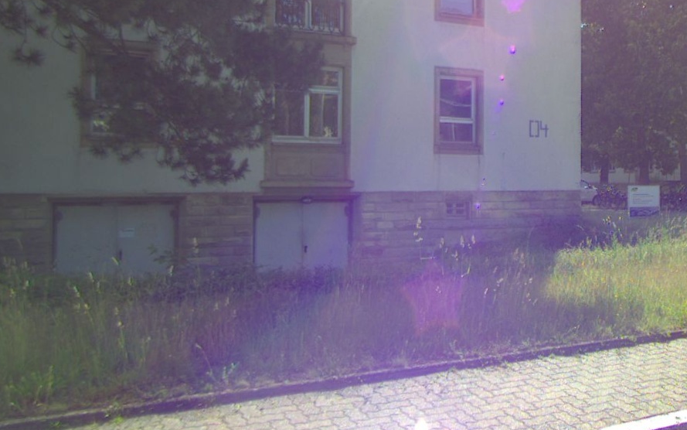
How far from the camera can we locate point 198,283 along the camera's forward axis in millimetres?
8710

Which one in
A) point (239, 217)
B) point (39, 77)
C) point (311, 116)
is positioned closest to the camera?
point (39, 77)

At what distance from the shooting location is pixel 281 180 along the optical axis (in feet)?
62.2

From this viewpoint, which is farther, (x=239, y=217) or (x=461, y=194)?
(x=461, y=194)

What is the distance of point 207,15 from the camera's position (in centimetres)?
960

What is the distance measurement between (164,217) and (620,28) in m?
24.9

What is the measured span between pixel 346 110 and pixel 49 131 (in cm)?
654

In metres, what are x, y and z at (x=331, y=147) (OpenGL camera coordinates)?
(-0.27, 1.62, -19.35)

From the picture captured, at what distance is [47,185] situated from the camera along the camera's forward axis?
17.3 m

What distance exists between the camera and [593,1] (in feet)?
111

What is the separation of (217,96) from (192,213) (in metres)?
7.93

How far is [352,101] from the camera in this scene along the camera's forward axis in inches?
767

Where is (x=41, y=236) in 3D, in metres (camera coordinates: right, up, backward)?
(-6.12, -0.36, -17.34)

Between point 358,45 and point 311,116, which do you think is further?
point 311,116

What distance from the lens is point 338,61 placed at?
19.4 meters

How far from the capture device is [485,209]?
20958 millimetres

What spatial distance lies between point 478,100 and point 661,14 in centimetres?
1701

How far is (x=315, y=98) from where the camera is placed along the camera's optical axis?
22229 millimetres

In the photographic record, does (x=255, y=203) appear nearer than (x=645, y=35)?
Yes

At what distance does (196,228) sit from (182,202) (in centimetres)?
66

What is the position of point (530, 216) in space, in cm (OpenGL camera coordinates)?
(539, -7, -2149)

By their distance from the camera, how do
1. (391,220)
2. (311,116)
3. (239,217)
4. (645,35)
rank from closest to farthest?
(239,217) → (391,220) → (311,116) → (645,35)

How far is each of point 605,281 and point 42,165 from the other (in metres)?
13.4
